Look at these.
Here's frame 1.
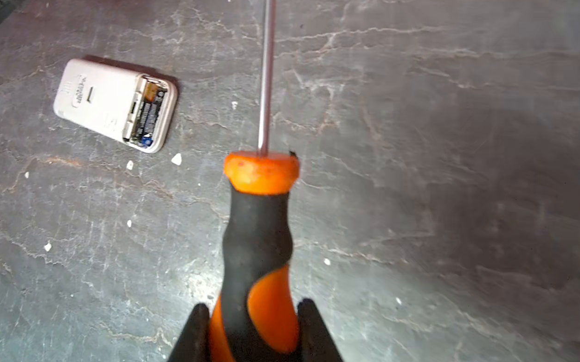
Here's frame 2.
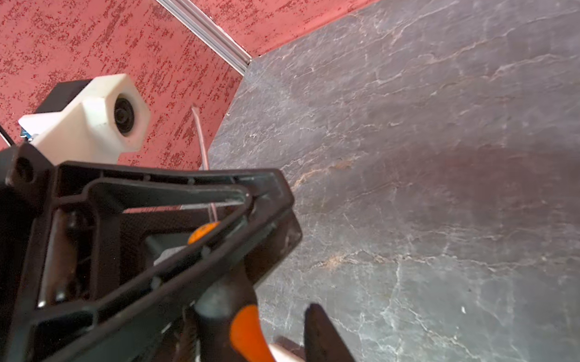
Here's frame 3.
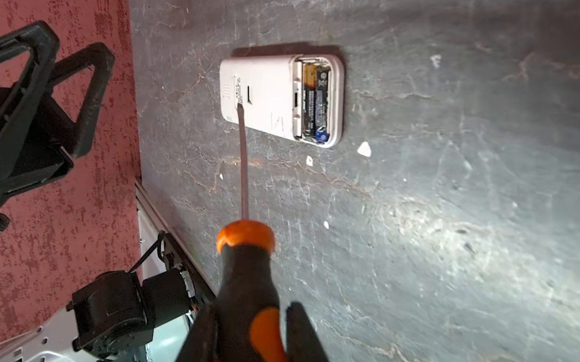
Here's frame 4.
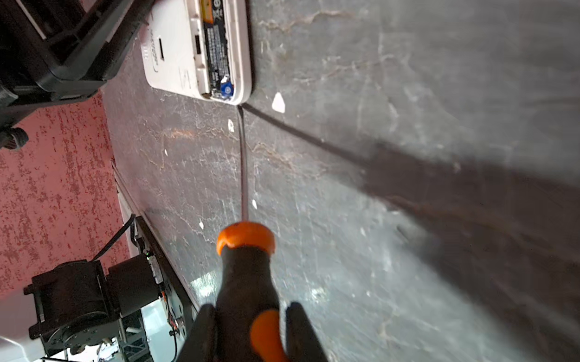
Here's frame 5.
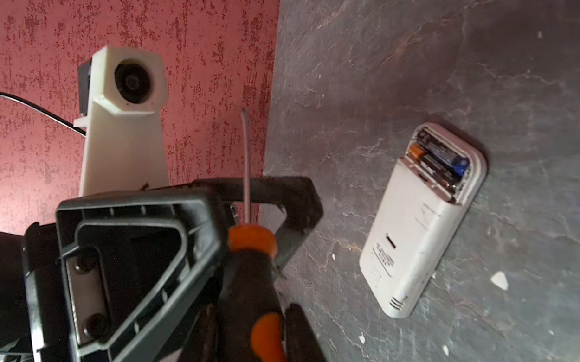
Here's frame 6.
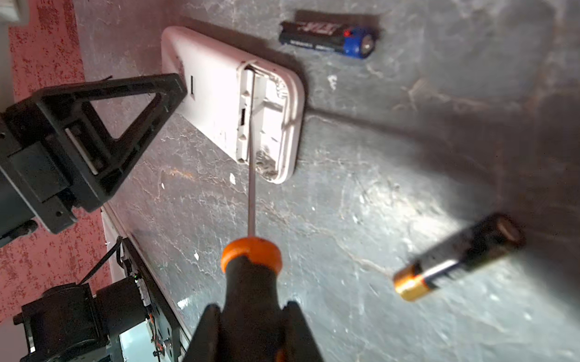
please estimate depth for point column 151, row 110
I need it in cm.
About 18.4 centimeters from the camera.
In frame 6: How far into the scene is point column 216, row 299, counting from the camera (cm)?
Approximately 28.0 centimeters.
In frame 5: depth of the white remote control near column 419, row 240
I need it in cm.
Looks like 22.7 centimeters.
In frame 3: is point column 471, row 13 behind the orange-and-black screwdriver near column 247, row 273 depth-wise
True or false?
True
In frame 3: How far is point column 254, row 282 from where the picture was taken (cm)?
The camera is 9.1 centimeters from point column 254, row 282.
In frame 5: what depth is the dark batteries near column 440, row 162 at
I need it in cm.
It's roughly 21.5 centimeters from the lens.
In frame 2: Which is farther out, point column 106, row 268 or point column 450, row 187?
Looks like point column 450, row 187.
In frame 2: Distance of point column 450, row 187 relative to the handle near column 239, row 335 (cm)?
Around 23.1 centimeters, point to point.
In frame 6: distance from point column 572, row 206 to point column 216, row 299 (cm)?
Somewhere around 25.0 centimeters.
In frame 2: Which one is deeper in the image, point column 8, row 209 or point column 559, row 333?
point column 559, row 333
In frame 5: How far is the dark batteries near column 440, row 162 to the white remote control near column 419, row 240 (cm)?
The distance is about 5.0 centimeters.
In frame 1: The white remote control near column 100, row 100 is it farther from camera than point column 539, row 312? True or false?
True
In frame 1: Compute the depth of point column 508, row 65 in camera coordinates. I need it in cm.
Roughly 16.7 centimeters from the viewpoint.
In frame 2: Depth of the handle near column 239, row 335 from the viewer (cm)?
The camera is 8.6 centimeters from the handle near column 239, row 335.
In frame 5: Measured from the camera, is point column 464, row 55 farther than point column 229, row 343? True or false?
True
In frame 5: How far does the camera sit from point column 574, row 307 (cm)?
About 16.3 centimeters.
